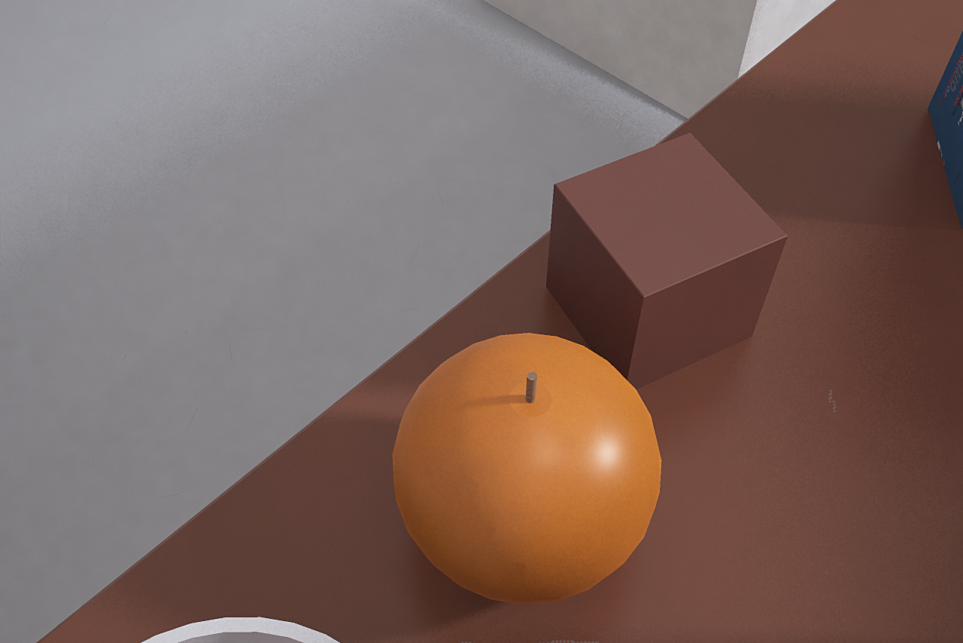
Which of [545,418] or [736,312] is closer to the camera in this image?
[545,418]

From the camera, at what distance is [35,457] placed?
1.139 meters

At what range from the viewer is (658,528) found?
11.86 inches

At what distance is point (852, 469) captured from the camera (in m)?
0.313

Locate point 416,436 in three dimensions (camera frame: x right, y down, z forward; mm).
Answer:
(-17, 29, 257)

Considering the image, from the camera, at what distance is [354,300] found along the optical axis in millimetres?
1275

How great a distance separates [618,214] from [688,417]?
0.230 ft

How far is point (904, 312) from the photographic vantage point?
351 millimetres

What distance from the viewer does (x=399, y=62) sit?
156.1cm

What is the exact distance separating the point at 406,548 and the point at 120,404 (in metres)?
0.971

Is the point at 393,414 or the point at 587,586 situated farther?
the point at 393,414

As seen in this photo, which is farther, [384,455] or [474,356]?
[384,455]

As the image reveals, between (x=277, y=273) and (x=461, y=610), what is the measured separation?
41.69 inches

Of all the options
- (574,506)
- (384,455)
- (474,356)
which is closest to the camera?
(574,506)

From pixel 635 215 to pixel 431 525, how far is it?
0.385 feet

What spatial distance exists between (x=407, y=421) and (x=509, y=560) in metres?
0.046

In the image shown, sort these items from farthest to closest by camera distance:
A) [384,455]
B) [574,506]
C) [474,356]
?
[384,455]
[474,356]
[574,506]

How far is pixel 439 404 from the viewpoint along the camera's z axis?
0.839ft

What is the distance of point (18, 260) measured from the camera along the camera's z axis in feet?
4.320

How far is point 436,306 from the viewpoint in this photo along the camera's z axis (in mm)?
1270

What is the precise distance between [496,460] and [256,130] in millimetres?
1308

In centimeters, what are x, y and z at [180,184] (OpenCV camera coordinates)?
(-41.9, -19.0, 140.1)

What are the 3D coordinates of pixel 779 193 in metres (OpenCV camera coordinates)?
(0.114, -0.049, 0.386)
